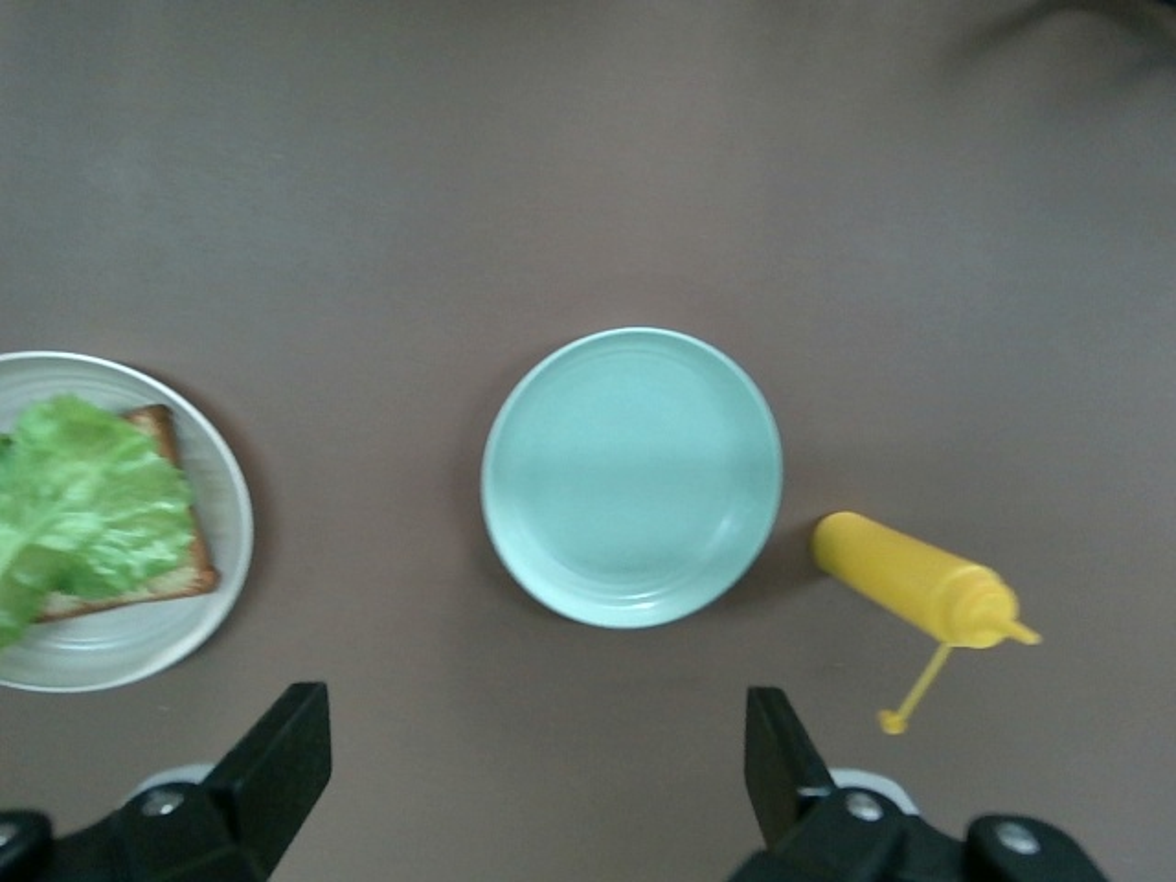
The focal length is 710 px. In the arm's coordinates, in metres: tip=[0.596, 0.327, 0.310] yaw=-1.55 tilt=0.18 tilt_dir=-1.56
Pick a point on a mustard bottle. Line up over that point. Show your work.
Mustard bottle: at (910, 574)
Where the gripper would land: (489, 487)
Error right in the image ≈ 0.242 m
Error up in the image ≈ -0.049 m
Image right, in the arm's axes = (cos(yaw), sin(yaw)) = (cos(-1.55), sin(-1.55)) = (0.021, -1.000)
Image up, in the arm's axes = (-sin(yaw), cos(yaw)) = (1.000, 0.021)
Move = error right * image right + error up * image up = 0.242 * (0.021, -1.000) + (-0.049) * (1.000, 0.021) = (-0.044, -0.243) m
Goal = tip + move = (0.596, 0.327) + (-0.044, -0.243) = (0.552, 0.084) m
Distance to move = sqrt((-0.044)^2 + (-0.243)^2) = 0.247 m
Lined up before moving (within 0.02 m)? 0.247 >= 0.02, so no
